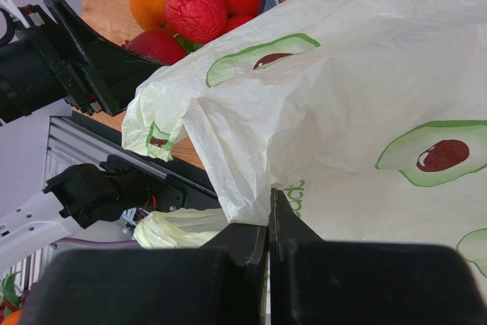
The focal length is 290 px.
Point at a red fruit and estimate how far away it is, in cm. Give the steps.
Pixel: (197, 16)
Endpoints: (169, 22), (226, 22)
Span in pixels = 226 - 169 = 57 px
True span ≈ 6.2 cm
Distance from the camera = focal length * true span / span in pixels = 290 * 6.2 / 57 = 31.5 cm
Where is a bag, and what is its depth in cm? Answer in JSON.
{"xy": [374, 105], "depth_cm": 17.5}
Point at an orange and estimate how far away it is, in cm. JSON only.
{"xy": [145, 14], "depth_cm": 35.1}
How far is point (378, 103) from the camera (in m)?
0.17
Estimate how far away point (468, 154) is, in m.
0.20
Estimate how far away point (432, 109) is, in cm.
19.0
